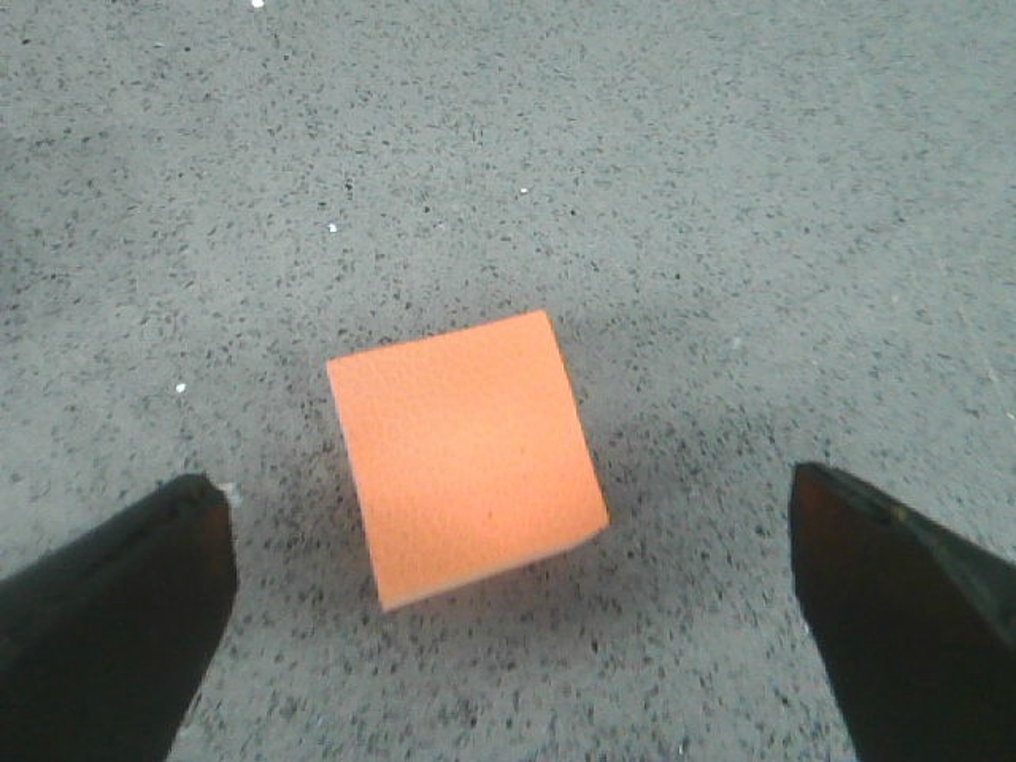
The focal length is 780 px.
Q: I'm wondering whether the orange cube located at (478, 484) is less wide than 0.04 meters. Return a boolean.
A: false
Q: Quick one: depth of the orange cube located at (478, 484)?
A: 19.0 centimeters from the camera.
